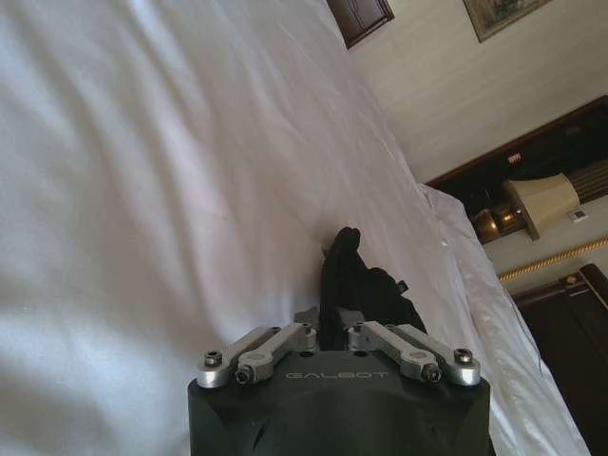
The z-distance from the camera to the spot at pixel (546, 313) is 202 cm.
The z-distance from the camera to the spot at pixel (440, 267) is 87 cm.
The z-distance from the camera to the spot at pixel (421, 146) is 350 cm.
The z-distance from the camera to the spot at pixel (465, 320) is 87 cm.
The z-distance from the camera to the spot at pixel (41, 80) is 15 cm.
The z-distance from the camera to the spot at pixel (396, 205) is 76 cm.
